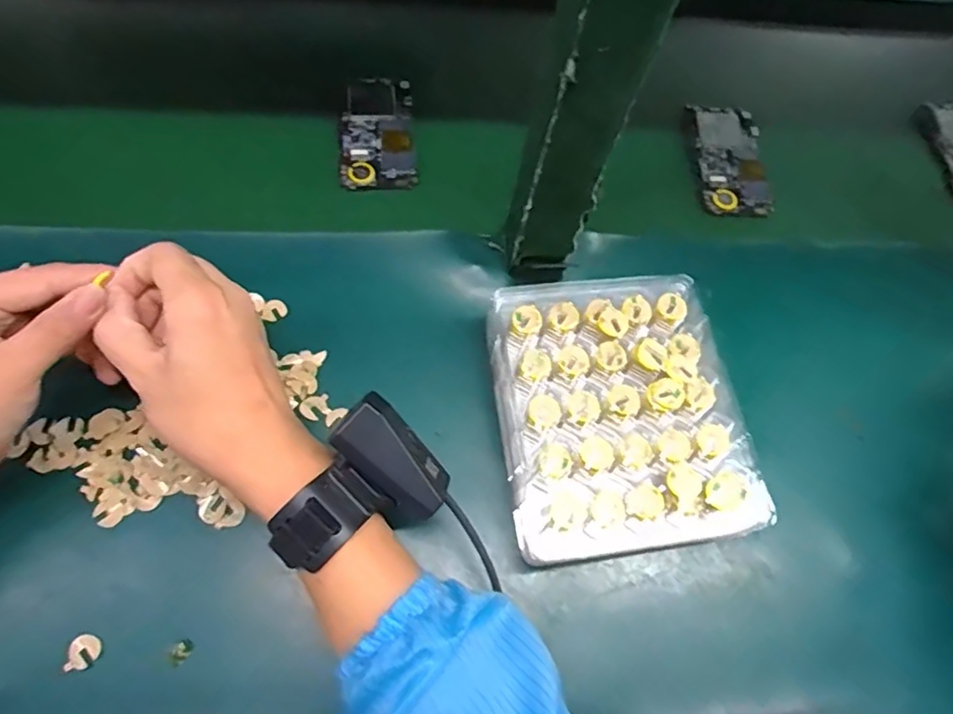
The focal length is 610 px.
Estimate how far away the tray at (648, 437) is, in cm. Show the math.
Endpoints: (608, 278), (650, 549)
Actual span ≈ 17.3 cm
Span in the image = √((650 - 608)² + (549 - 278)²) = 274 px
Distance from the camera = focal length · actual span / span in the image = 610 · 17.3 / 274 = 38.5 cm
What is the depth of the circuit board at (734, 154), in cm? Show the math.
Endpoints: (720, 107), (738, 216)
Actual span ≈ 10.4 cm
Span in the image = √((738 - 720)² + (216 - 107)²) = 110 px
Distance from the camera = focal length · actual span / span in the image = 610 · 10.4 / 110 = 57.7 cm
